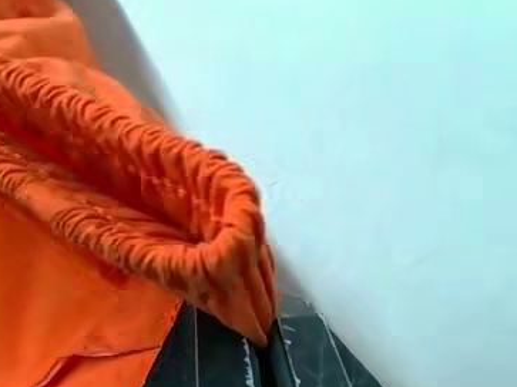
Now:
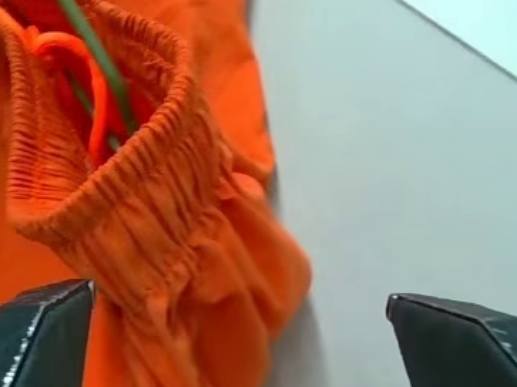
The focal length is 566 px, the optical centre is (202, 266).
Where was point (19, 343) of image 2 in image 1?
on the gripper
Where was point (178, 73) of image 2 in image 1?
moved
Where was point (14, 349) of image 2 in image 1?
on the gripper
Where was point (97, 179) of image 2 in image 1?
moved
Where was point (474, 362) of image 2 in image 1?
on the gripper
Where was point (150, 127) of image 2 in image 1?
moved
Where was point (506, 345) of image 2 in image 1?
on the gripper
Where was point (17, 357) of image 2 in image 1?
on the gripper
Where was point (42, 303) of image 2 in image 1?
on the gripper
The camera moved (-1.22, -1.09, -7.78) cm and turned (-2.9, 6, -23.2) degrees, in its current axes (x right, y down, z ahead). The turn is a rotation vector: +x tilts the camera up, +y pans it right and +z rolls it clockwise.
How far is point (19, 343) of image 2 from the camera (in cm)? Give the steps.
Same point in image 1: it moves with the camera, so can't triangulate
Depth ≈ 6.9 cm
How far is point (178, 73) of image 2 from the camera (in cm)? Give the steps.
Same point in image 1: it moved, so can't triangulate
Depth ≈ 12.3 cm
